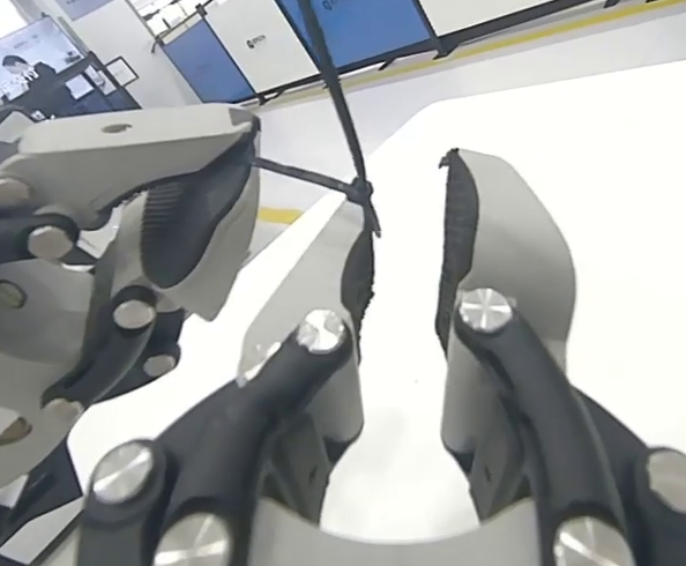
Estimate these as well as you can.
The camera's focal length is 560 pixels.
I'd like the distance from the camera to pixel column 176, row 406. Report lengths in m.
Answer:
0.48
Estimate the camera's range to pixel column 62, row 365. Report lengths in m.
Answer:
0.20
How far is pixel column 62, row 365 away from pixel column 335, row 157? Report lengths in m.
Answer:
2.51
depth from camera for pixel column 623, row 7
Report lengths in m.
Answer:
1.98
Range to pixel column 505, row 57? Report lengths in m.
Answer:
2.30
